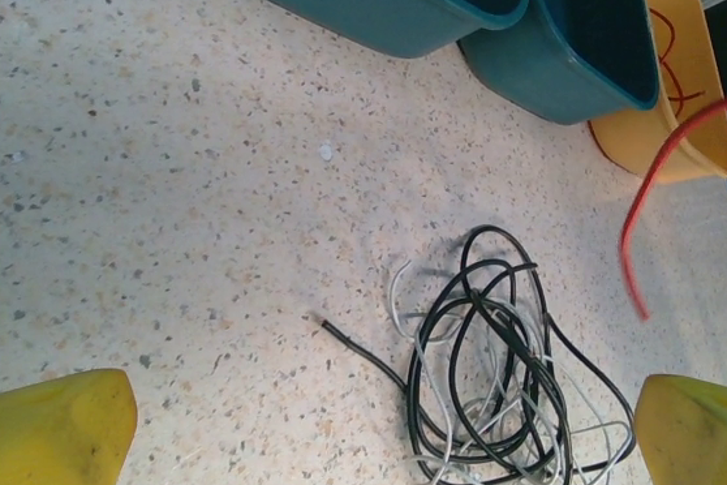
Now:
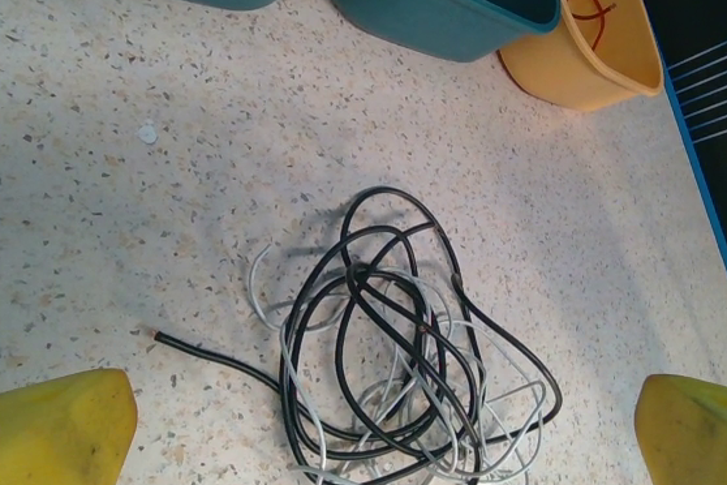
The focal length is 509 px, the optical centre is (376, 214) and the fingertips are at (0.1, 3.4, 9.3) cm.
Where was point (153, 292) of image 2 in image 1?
[320, 286]
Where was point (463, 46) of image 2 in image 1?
[568, 111]
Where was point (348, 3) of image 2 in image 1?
[482, 63]
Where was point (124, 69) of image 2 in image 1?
[313, 96]
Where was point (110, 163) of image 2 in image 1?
[298, 172]
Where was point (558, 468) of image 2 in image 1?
out of view
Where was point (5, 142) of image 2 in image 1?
[232, 144]
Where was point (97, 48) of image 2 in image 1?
[296, 76]
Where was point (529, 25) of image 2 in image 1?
[634, 101]
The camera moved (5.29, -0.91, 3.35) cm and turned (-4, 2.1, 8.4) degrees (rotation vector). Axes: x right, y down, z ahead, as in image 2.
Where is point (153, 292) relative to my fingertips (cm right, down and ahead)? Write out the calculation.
Same point in image 1: (320, 286)
Lens distortion: small
Corrected for the turn = (320, 286) rotated by (4, -2.1, -8.4) degrees = (310, 259)
Disparity in x = 310 − 153 = 157 px
Pixels from centre = 310 − 376 = -66 px
Depth = (focal length × move right − pixels from centre × move ahead) ÷ disparity = (509 × 5.29 − (-66) × 3.35) ÷ 157 = (2692.61 − (-221.1)) ÷ 157 = 2913.71 ÷ 157 = 18.6 cm
Right of the camera = (x − centre x) × depth ÷ focal length = (153 − 376) × 18.6 ÷ 509 = -8.1 cm
Down from the camera = (y − centre y) × depth ÷ focal length = (292 − 214) × 18.6 ÷ 509 = 2.9 cm
Offset = (right, down, depth) − fingertips = (-8.1, 2.9, 18.6) − (0.1, 3.4, 9.3) = (-8.2, -0.5, 9.3) cm
Between the fingers? no
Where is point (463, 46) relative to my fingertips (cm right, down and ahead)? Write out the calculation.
Same point in image 1: (568, 111)
Lens distortion: small
Corrected for the turn = (568, 111) rotated by (4, -2.1, -8.4) degrees = (531, 49)
Disparity in x = 531 − 463 = 68 px
Pixels from centre = 531 − 376 = 155 px
Depth = (focal length × move right − pixels from centre × move ahead) ÷ disparity = (509 × 5.29 − 155 × 3.35) ÷ 68 = (2692.61 − 519.25) ÷ 68 = 2173.36 ÷ 68 = 32.0 cm
Right of the camera = (x − centre x) × depth ÷ focal length = (463 − 376) × 32.0 ÷ 509 = 5.5 cm
Down from the camera = (y − centre y) × depth ÷ focal length = (46 − 214) × 32.0 ÷ 509 = -10.6 cm
Offset = (right, down, depth) − fingertips = (5.5, -10.6, 32.0) − (0.1, 3.4, 9.3) = (5.4, -14.0, 22.7) cm
Between the fingers? no
